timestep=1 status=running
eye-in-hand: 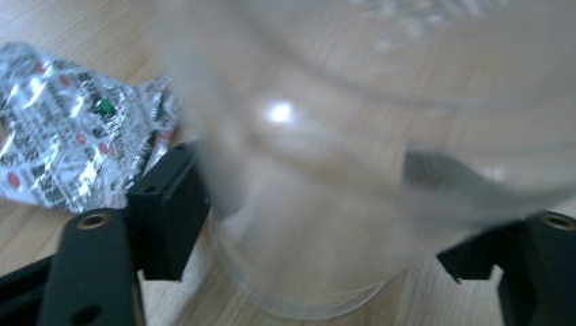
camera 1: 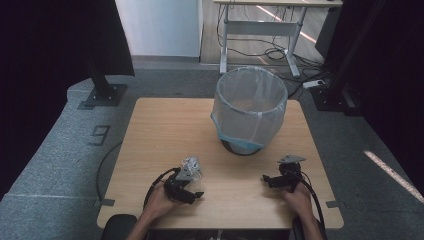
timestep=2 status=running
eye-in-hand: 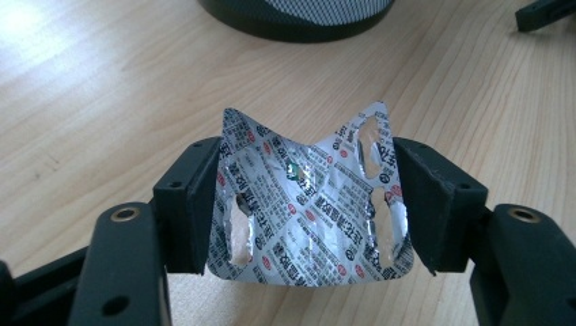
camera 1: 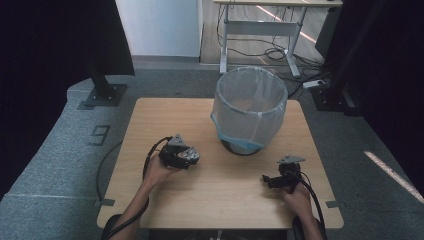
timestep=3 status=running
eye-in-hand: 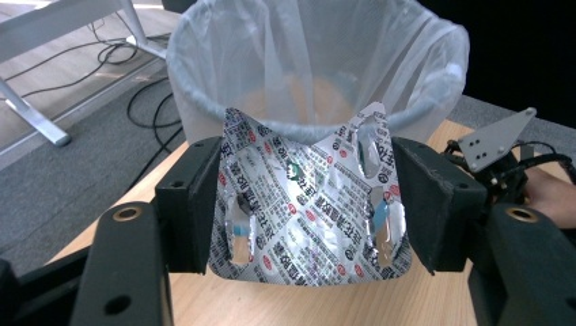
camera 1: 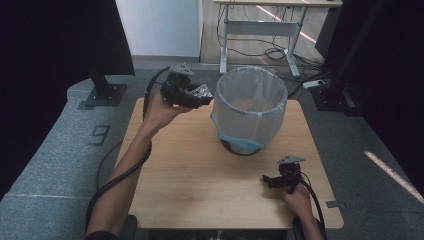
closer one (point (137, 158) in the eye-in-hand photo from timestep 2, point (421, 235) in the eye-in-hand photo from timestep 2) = Point (421, 235) in the eye-in-hand photo from timestep 2
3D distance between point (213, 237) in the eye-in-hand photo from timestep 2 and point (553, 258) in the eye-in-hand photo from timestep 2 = 8.1 cm
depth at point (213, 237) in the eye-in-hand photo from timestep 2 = 9.0 cm
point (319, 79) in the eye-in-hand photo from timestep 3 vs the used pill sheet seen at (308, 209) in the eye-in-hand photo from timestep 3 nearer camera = The used pill sheet seen at (308, 209) in the eye-in-hand photo from timestep 3
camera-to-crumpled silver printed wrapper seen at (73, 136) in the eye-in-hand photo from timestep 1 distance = 11.1 cm
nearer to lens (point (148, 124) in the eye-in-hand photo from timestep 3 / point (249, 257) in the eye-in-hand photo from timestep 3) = Point (249, 257) in the eye-in-hand photo from timestep 3
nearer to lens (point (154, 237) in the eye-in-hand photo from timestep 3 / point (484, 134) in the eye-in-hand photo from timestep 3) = Point (154, 237) in the eye-in-hand photo from timestep 3
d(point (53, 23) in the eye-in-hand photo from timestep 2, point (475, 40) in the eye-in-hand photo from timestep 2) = 33.8 cm
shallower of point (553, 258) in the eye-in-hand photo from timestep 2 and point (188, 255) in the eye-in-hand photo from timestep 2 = Point (553, 258) in the eye-in-hand photo from timestep 2
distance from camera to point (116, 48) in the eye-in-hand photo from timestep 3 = 187.0 cm
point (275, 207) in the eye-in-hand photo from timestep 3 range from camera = 9.8 cm
